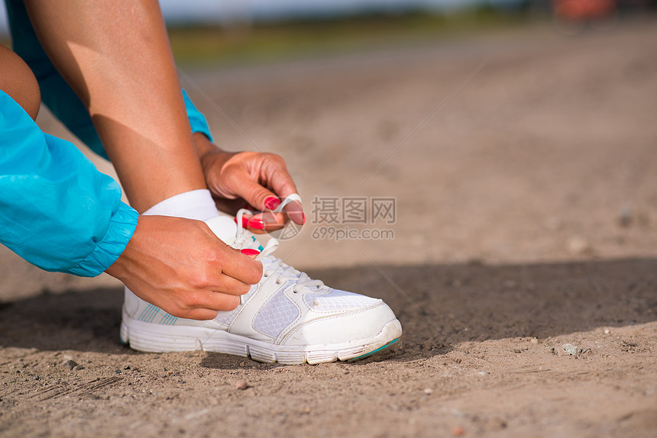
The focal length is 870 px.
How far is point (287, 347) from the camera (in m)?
0.80
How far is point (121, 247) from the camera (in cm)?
70.5
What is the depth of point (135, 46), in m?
0.82
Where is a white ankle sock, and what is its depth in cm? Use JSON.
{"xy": [197, 211], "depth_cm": 82.1}
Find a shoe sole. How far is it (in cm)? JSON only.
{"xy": [247, 345], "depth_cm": 81.8}
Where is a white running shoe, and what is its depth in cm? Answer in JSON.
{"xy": [270, 316], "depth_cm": 80.6}
